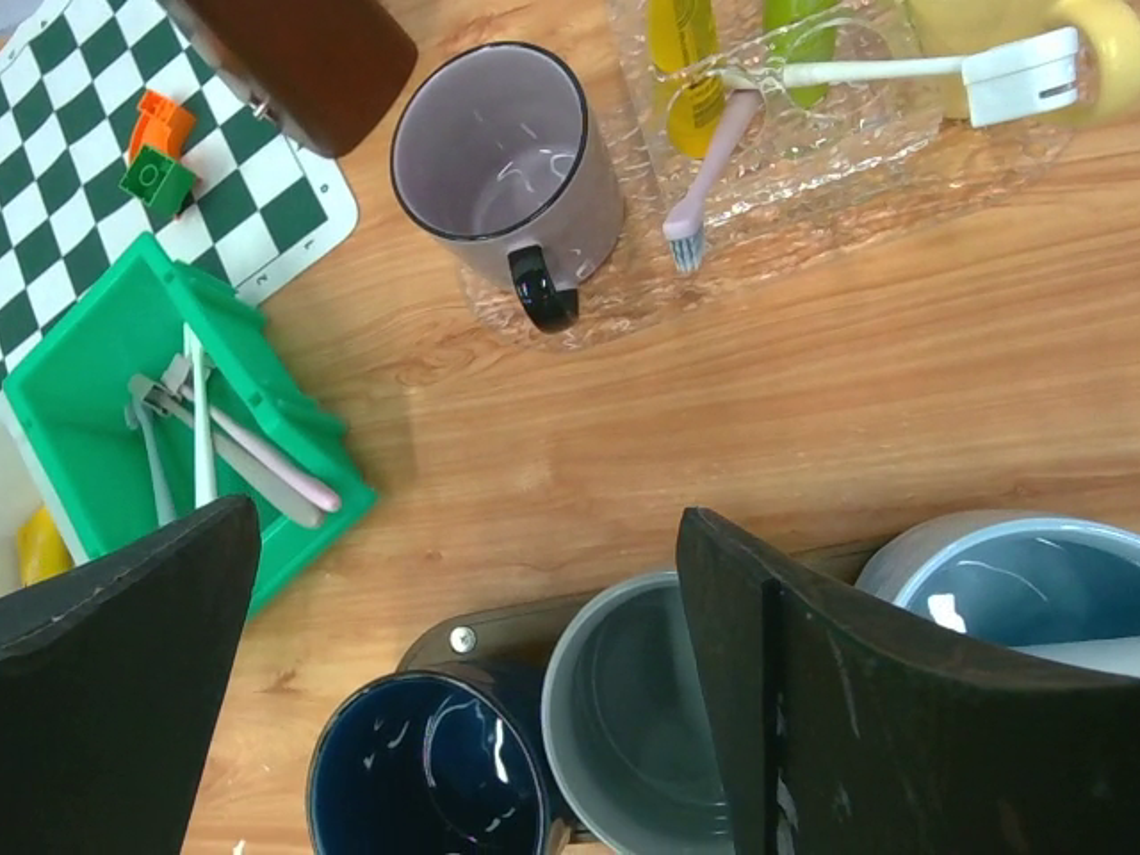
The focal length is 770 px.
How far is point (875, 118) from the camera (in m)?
0.27
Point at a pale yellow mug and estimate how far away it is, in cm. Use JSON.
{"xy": [1110, 36], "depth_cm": 23.2}
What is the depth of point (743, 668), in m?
0.11
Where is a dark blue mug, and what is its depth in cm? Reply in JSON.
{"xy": [433, 784], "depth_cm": 32.2}
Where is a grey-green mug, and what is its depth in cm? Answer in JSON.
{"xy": [638, 713], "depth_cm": 30.8}
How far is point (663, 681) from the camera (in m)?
0.31
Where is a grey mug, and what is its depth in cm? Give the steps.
Pixel: (504, 152)
Edge pixels: (420, 84), (613, 247)
Span in the image = sqrt((613 - 420)**2 + (247 - 84)**2) = 253 px
Physical span ~ 11.4 cm
Distance from the camera = focal length * physical span / span in the image = 770 * 11.4 / 253 = 34.7 cm
